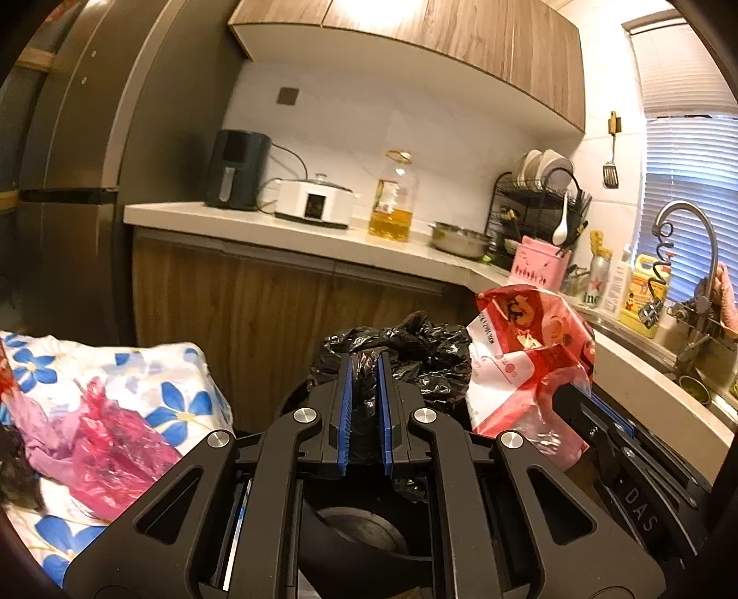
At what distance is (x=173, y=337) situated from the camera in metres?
0.694

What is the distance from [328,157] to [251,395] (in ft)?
3.206

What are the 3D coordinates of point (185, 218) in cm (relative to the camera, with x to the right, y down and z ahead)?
(-46.0, -19.2, 59.1)

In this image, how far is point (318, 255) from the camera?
67.8cm

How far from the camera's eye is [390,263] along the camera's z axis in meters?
0.679

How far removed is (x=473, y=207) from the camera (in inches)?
48.65

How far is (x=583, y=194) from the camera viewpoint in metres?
0.850

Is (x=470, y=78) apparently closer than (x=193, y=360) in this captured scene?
No

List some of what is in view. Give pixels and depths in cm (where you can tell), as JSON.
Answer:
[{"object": "black trash bag", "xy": [407, 350], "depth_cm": 14.1}, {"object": "round bin", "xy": [360, 530]}, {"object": "pink plastic bag", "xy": [116, 442]}]

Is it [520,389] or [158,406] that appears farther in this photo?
[158,406]

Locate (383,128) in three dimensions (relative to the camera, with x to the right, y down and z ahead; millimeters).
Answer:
(79, -734, 1093)

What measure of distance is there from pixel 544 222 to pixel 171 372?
1.252m

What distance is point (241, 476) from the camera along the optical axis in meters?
0.060

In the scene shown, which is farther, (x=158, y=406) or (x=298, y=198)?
(x=298, y=198)

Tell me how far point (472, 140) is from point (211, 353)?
138.7cm

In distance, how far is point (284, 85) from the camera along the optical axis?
98.1 cm

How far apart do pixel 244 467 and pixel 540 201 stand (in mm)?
1119

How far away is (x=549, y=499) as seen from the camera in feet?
0.146
